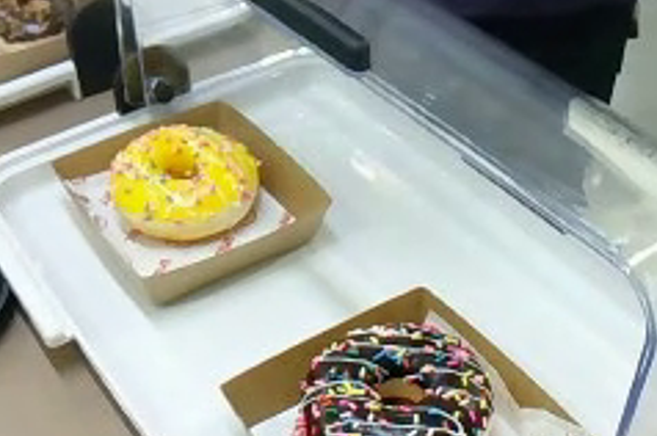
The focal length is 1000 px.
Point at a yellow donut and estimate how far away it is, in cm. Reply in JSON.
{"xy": [183, 180], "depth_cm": 60.9}
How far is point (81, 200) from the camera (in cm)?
63.2
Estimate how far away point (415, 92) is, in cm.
40.5
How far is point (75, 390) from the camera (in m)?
0.522
